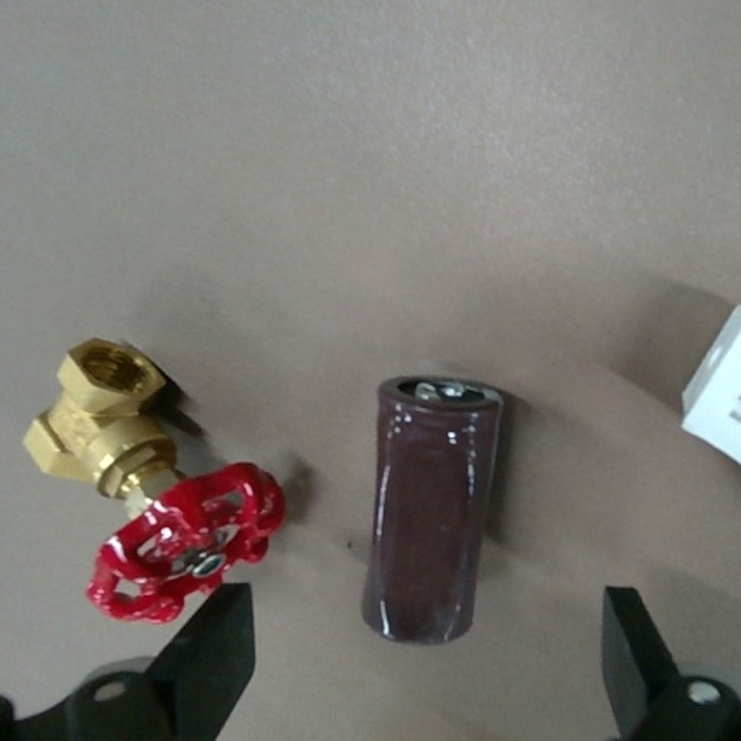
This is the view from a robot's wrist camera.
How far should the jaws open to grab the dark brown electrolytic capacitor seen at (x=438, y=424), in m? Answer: around 0.027 metres
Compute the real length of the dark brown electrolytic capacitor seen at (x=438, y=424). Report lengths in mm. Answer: around 66 millimetres
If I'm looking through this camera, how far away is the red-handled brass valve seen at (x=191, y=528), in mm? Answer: around 158 millimetres
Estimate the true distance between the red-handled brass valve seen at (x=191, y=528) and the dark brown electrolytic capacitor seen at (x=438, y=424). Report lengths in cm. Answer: around 6.3 centimetres
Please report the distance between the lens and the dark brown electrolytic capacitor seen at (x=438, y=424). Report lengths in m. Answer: around 0.157 metres
